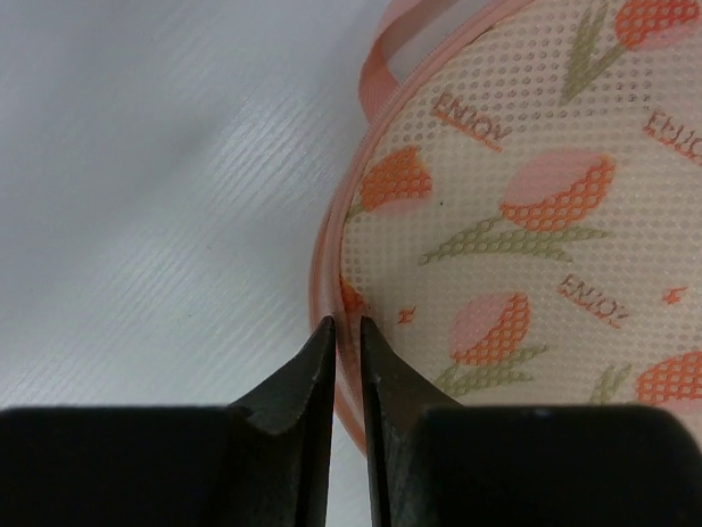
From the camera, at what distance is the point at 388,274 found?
5.41 inches

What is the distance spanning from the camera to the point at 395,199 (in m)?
0.13

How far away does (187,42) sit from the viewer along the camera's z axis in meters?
0.17

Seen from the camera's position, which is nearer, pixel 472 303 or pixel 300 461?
pixel 300 461

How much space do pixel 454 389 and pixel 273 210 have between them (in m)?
0.09

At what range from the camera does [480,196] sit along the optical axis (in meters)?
0.13

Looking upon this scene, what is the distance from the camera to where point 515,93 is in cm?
12.4

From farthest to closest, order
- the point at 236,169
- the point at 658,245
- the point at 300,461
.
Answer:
1. the point at 236,169
2. the point at 658,245
3. the point at 300,461

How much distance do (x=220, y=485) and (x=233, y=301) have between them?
0.14m

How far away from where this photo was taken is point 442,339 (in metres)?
0.14

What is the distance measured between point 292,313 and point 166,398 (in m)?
0.07

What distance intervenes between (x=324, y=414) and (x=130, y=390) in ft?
0.39

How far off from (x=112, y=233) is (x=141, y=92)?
5.6cm

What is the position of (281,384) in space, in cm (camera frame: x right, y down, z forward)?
(-1.4, 2.5, 9.2)

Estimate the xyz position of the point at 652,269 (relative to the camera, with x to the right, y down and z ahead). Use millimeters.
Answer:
(87, 2, 127)

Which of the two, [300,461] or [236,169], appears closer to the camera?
[300,461]

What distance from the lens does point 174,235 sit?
174 mm

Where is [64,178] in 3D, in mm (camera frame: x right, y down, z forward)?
(-112, -33, 172)

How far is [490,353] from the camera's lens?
139mm

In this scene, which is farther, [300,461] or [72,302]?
[72,302]

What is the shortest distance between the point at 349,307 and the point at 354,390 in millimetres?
30

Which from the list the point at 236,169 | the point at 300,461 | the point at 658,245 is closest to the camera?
the point at 300,461

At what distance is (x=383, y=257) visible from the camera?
5.37 inches
